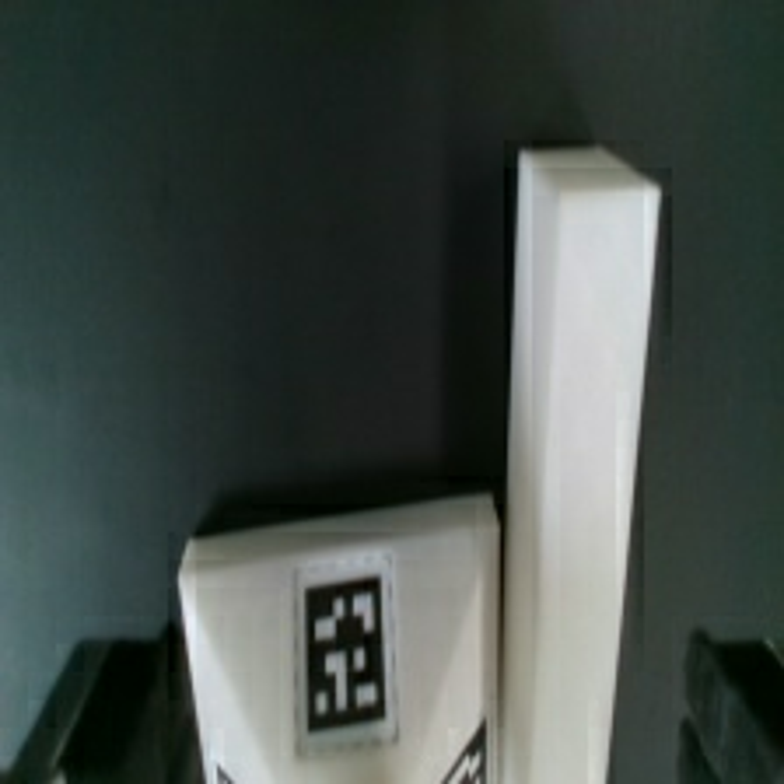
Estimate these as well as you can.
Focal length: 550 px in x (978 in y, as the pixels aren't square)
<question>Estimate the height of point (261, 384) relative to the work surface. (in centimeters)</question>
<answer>Its height is 0.0 centimetres.</answer>
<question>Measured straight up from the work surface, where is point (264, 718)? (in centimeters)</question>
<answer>It's 2.4 centimetres up.</answer>
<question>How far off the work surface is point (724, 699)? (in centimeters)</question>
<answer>Its height is 8.2 centimetres.</answer>
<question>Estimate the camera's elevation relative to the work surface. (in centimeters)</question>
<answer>It's 13.9 centimetres up.</answer>
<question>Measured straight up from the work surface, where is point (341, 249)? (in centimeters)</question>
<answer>Its height is 0.0 centimetres.</answer>
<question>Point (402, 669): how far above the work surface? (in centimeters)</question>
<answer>It's 2.1 centimetres up.</answer>
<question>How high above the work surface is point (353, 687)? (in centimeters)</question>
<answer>It's 2.3 centimetres up.</answer>
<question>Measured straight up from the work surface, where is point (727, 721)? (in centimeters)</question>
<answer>Its height is 8.3 centimetres.</answer>
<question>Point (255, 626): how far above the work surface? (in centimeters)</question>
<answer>It's 1.7 centimetres up.</answer>
